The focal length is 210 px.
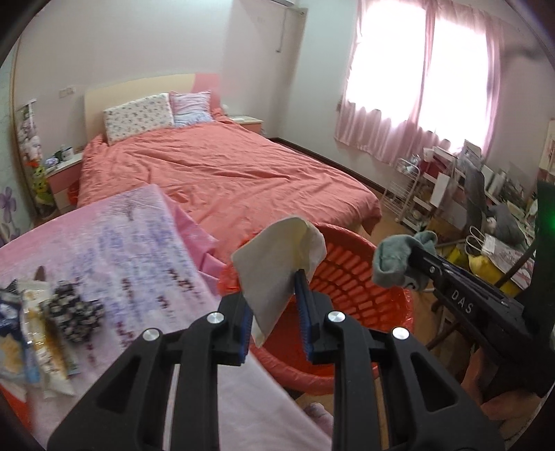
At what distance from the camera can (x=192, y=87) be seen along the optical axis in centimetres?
181.5

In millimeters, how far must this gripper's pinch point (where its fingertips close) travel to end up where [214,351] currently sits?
71

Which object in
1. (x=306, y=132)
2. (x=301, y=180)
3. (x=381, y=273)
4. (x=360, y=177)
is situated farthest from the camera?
(x=306, y=132)

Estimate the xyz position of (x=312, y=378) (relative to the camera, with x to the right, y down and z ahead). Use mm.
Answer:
(38, 159, 180)

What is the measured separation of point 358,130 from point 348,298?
7.777 feet

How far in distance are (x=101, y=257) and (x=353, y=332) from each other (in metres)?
0.337

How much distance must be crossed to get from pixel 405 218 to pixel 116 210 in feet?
7.170

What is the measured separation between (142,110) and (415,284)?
2.223 metres

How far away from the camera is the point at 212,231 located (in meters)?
0.699

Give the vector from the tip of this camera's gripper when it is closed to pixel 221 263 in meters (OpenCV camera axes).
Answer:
(-0.150, 0.065, 0.430)

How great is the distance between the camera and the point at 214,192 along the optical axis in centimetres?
91.3

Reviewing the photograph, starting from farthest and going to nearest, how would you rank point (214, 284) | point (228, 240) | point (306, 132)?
1. point (306, 132)
2. point (228, 240)
3. point (214, 284)

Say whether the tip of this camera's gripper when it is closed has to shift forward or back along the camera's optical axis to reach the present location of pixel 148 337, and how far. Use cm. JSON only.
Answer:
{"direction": "back", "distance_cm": 6.9}

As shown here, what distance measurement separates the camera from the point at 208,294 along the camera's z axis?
23.5 cm

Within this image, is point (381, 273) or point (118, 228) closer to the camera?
point (381, 273)

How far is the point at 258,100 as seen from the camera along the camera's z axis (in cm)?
259.0

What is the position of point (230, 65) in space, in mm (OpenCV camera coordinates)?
(-556, -1965, 2010)

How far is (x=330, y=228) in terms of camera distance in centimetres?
37.9

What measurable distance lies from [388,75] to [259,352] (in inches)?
102.32

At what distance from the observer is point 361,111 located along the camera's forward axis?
208.3 cm

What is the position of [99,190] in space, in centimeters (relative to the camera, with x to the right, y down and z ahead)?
(-94.4, -19.4, 83.3)

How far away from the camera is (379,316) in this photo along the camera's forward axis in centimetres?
32.6

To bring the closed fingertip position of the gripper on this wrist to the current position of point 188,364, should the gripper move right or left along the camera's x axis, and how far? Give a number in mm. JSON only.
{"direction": "left", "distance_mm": 27}

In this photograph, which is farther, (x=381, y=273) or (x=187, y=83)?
(x=187, y=83)

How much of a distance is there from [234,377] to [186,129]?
199.8 centimetres

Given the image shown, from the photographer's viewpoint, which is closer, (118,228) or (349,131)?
(118,228)

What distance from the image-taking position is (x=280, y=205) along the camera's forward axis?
0.872 metres
